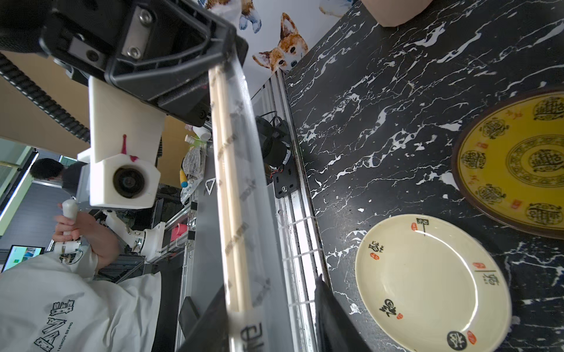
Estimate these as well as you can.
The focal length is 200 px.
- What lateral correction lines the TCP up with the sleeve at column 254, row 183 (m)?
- 0.013 metres to the left.
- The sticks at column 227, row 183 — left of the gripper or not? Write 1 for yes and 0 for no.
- 1
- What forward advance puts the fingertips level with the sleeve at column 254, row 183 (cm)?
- 1.2 centimetres.
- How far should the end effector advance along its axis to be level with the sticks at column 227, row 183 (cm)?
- 1.0 centimetres.
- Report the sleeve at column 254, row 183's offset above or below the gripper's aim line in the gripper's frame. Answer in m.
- 0.049 metres up.
